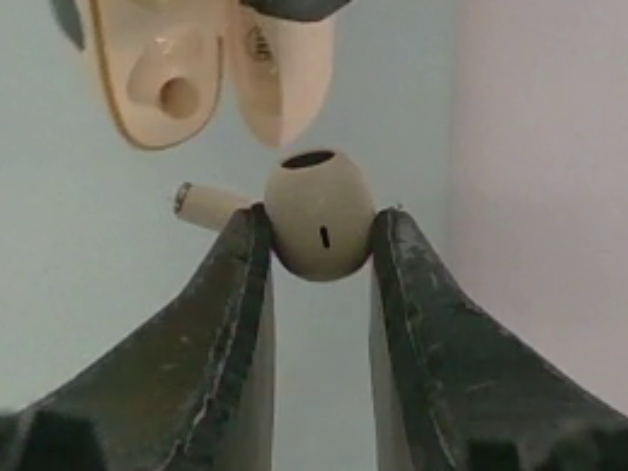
> Please report the distance between the lens and the spot at pixel (568, 307).
1: 72 inches 2: 42 inches 3: 25 inches 4: 123 inches
3
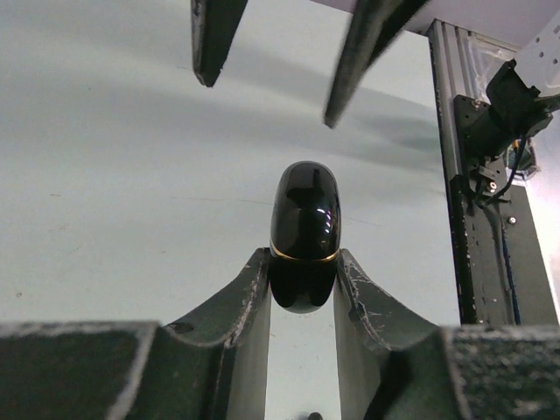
> Please report the distance between the lens and the spot at pixel (164, 235).
1: 16 inches 2: 33 inches
1
